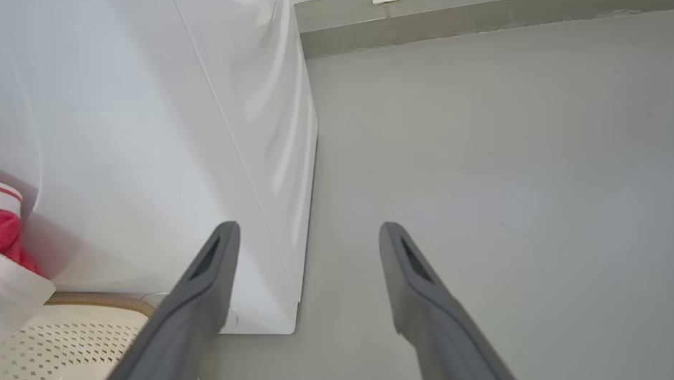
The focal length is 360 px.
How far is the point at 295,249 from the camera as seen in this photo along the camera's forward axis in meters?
0.445

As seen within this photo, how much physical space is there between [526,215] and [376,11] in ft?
2.089

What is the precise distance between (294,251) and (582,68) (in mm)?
674

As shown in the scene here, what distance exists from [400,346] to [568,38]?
0.767 m

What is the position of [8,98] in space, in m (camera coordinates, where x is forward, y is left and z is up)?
(0.196, 0.207, 0.057)

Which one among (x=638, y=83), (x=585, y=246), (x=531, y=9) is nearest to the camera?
(x=585, y=246)

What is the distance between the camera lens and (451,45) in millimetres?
859

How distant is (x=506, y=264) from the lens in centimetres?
46.6

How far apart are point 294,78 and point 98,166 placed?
33.5cm

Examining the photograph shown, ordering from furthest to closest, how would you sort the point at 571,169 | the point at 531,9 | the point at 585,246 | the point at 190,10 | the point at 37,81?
the point at 531,9 > the point at 571,169 > the point at 585,246 > the point at 190,10 > the point at 37,81

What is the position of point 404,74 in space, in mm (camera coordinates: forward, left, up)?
(803, -148, 257)

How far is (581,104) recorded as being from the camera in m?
0.648

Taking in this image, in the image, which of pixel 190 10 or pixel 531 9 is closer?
pixel 190 10

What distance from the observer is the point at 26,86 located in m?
0.173

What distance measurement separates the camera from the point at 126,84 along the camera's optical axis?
0.566 ft

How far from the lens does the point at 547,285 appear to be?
0.441m

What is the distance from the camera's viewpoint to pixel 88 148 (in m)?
0.206

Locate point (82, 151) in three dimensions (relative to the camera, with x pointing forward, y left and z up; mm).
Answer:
(208, 162, 24)

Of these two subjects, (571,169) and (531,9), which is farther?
(531,9)

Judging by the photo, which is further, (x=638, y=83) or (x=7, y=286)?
(x=638, y=83)

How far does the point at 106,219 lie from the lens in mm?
260

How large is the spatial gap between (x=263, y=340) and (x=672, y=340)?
0.430 meters

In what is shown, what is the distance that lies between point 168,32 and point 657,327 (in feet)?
1.714
